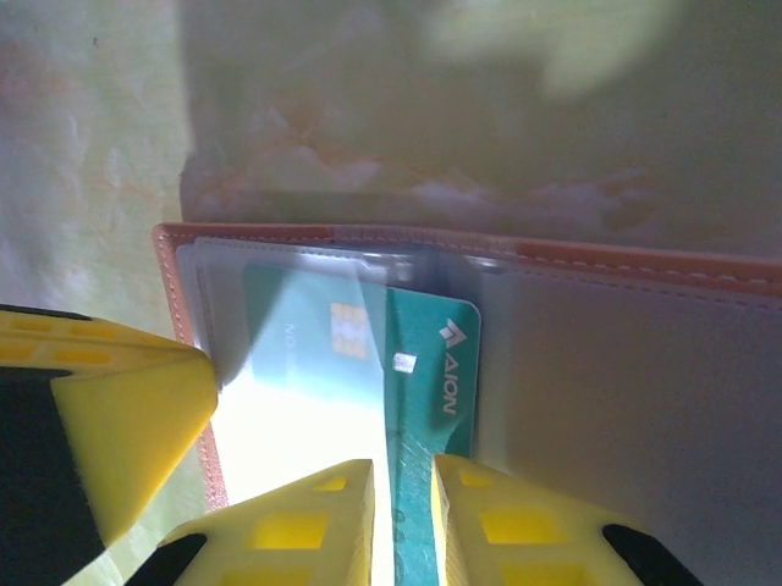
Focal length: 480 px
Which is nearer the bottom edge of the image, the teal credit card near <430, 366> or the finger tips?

the finger tips

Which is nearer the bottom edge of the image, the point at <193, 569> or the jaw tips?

the point at <193, 569>

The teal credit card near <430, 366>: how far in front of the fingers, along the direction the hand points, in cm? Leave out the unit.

0.6

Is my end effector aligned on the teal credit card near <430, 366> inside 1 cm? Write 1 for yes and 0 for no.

0

